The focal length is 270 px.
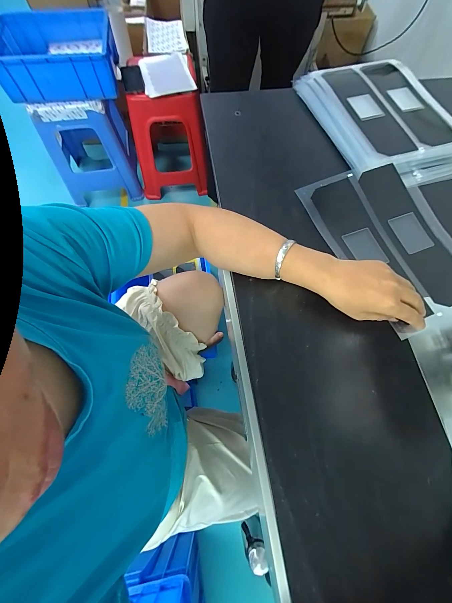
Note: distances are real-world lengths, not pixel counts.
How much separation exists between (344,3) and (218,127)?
32.01 inches

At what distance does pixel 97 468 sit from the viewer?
0.809ft

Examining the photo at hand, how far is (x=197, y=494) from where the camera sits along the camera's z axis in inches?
20.15

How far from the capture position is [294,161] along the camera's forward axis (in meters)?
0.480

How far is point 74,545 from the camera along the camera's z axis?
0.203 meters

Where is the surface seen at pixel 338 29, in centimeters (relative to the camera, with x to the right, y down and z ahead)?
(53.9, -130.5, 128.3)

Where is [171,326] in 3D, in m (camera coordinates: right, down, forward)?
(-0.101, 0.046, 0.498)

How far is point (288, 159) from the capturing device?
483 mm

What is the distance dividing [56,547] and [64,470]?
48 millimetres

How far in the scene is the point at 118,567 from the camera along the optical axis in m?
0.232

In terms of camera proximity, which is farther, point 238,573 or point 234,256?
point 238,573

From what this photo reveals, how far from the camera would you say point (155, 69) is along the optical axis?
102.2 cm

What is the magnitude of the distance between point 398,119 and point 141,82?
3.203ft

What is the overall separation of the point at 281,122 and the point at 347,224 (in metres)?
0.253

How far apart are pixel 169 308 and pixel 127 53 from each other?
1.428m

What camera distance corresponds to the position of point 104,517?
23.4 centimetres

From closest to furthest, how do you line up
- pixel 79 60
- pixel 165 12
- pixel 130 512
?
pixel 130 512
pixel 79 60
pixel 165 12

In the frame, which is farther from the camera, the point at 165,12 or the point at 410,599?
the point at 165,12

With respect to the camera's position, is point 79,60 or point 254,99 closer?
point 254,99

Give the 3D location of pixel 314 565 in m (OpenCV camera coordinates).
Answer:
(0.094, 0.280, 0.284)

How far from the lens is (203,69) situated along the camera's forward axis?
44.82 inches

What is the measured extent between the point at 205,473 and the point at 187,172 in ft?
3.841

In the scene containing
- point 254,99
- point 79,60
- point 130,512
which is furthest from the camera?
point 79,60
